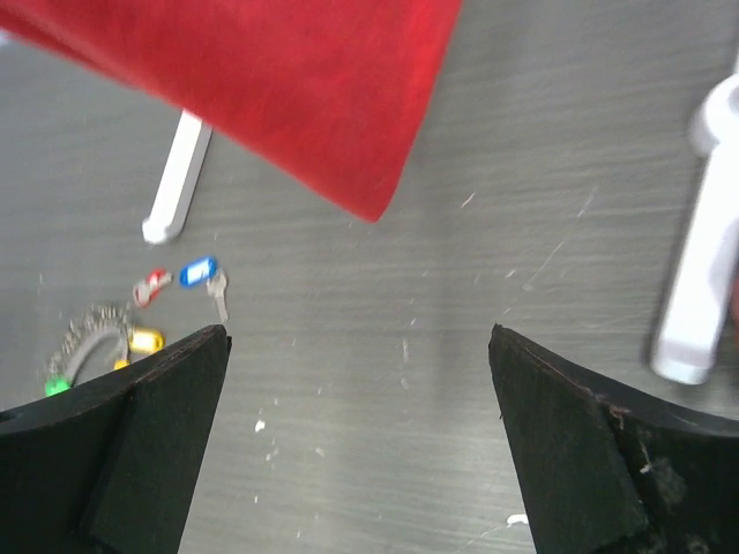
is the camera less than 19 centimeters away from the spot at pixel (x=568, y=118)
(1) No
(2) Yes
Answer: 1
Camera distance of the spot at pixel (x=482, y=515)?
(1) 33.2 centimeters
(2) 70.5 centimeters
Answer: 1
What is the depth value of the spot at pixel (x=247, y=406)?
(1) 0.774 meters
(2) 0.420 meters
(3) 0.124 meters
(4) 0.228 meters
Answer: 2
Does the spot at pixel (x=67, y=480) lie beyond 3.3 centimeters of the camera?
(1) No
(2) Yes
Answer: 2
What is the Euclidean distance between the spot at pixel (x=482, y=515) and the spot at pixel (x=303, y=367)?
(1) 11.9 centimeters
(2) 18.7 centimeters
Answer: 2
